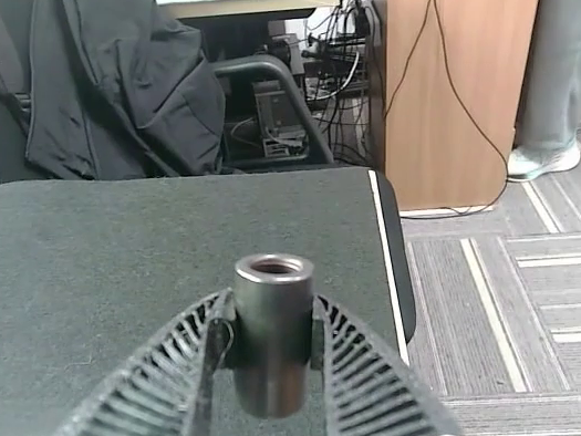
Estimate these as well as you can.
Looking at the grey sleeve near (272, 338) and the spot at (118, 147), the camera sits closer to the grey sleeve near (272, 338).
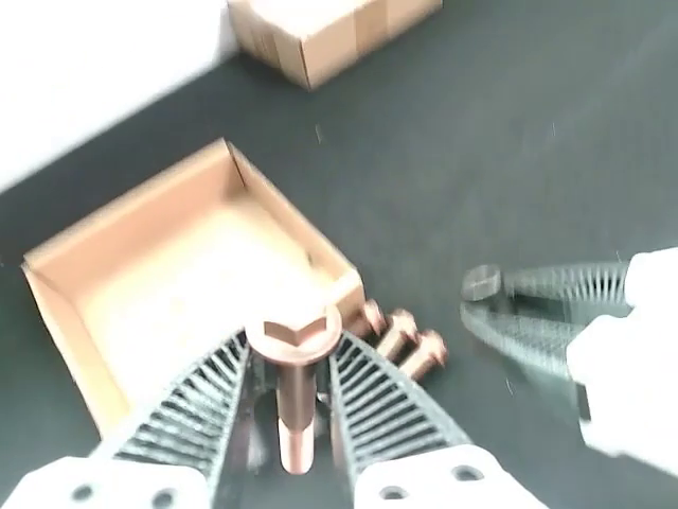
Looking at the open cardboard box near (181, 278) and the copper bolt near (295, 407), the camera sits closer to the copper bolt.
